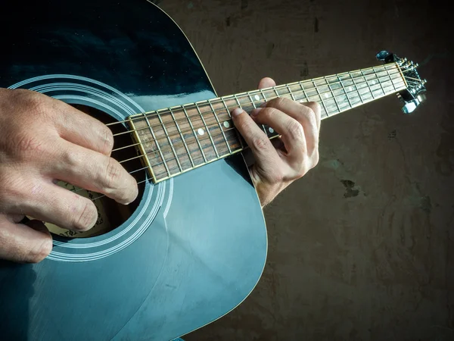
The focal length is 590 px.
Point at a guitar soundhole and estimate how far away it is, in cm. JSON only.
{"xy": [101, 201], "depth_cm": 55.0}
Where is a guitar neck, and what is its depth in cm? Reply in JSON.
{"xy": [216, 126], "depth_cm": 58.2}
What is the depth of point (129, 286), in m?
0.514
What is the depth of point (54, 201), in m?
0.453
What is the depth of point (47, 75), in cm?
51.1
